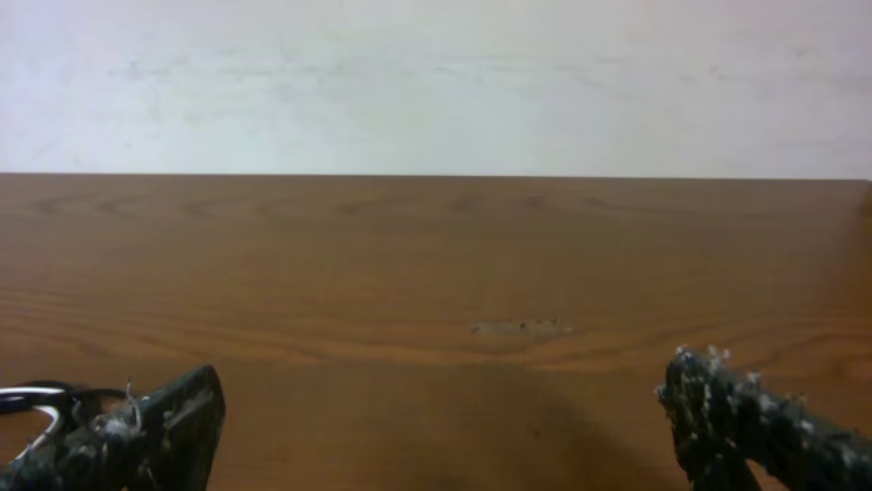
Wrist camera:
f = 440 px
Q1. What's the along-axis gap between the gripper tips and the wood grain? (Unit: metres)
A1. 0.284 m.

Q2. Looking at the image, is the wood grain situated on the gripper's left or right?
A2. I'm going with left.

